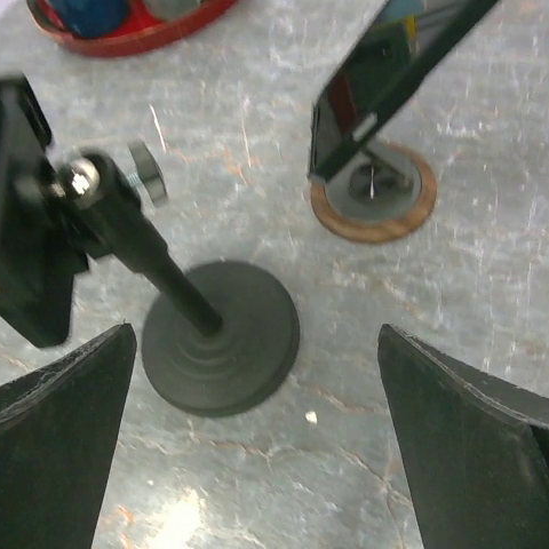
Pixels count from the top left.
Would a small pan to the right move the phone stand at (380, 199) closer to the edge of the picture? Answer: no
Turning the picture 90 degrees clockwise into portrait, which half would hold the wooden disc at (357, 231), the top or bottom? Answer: bottom
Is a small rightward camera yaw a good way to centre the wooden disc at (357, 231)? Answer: yes
